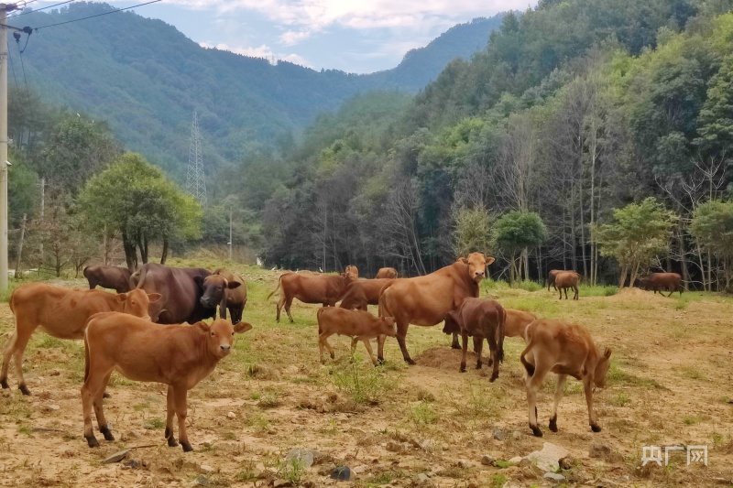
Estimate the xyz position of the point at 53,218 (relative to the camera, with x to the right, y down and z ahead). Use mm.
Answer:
(-14293, -1172, 34438)

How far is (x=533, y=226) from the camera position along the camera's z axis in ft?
134

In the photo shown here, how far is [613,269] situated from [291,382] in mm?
40770

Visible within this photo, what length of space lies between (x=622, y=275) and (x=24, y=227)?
92.5ft

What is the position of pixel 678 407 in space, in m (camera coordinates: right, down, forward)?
(4.26, 2.24, 10.30)

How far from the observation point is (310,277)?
19344mm

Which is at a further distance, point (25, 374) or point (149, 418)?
point (25, 374)

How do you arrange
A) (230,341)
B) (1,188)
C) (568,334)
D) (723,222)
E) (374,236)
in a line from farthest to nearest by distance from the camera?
(374,236) > (723,222) > (1,188) > (568,334) > (230,341)

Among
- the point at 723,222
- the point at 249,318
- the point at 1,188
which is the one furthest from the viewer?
the point at 723,222

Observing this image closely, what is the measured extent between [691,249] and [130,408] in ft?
134

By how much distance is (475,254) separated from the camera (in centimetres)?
1401

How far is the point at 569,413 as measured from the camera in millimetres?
9586

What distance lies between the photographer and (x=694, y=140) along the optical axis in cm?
4109

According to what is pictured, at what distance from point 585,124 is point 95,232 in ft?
104

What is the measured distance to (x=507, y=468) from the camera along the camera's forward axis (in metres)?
6.87

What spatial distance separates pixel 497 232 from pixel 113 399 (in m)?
34.2

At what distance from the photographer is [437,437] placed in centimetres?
790

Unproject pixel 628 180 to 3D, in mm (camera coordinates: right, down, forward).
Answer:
(15592, -3768, 44938)

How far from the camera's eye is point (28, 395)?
349 inches

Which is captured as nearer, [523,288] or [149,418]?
[149,418]

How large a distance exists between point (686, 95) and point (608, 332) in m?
29.4

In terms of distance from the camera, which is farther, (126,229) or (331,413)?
(126,229)

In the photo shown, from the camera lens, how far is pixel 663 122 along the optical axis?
4300 cm
